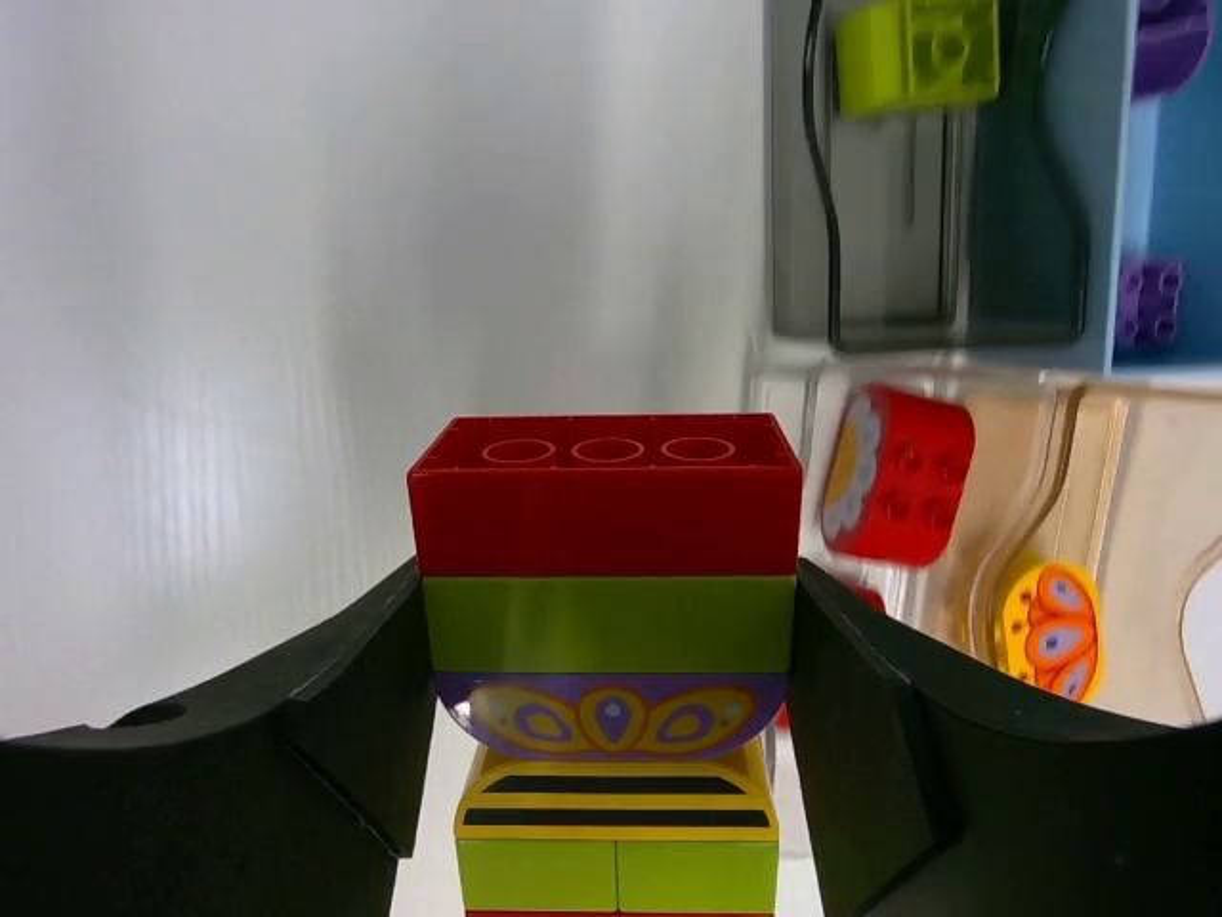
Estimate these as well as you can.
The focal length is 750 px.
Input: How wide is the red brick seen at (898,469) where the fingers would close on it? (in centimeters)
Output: 4.9 centimeters.
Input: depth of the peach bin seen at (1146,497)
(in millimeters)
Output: 308 millimeters.
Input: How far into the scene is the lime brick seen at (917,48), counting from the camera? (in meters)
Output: 0.243 meters.
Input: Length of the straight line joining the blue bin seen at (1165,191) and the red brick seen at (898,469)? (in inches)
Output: 6.0 inches.
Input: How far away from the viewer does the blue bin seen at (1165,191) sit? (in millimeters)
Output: 275 millimeters.
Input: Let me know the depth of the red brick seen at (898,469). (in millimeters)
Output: 247 millimeters.
